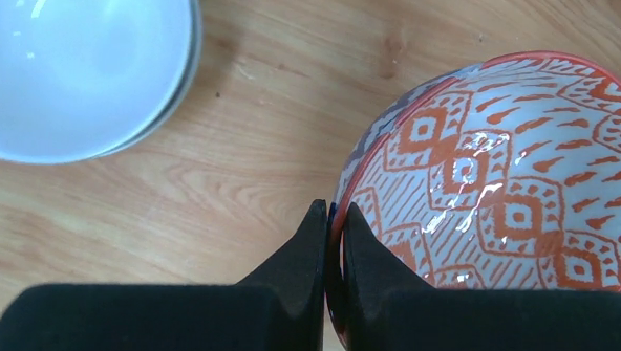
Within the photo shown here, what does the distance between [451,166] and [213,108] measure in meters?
0.154

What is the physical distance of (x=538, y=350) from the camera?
31 mm

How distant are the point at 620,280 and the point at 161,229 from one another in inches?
9.29

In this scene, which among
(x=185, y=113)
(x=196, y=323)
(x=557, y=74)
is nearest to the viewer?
(x=196, y=323)

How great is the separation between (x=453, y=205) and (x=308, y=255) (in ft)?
0.329

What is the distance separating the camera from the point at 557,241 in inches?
6.73

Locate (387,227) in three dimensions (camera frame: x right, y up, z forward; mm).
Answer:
(29, -20, 170)

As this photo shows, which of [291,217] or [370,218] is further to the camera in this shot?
[291,217]

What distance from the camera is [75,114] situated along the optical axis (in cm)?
20.7

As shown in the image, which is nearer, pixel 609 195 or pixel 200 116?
pixel 609 195

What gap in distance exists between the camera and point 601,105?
141mm

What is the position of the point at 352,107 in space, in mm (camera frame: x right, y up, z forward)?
(27, 43, 280)

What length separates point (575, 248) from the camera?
0.547 ft

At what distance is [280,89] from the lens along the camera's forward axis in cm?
27.5

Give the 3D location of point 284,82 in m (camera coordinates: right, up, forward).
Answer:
(-0.015, 0.057, 0.274)

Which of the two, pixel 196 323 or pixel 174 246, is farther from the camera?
pixel 174 246

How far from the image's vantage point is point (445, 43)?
0.280 m

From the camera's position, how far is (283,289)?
0.259 feet

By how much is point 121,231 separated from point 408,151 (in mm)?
192

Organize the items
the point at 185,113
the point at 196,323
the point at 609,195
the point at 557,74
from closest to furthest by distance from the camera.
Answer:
the point at 196,323 → the point at 557,74 → the point at 609,195 → the point at 185,113

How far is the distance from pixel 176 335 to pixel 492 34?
0.297 meters

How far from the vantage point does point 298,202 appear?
286mm

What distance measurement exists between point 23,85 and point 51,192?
0.283ft
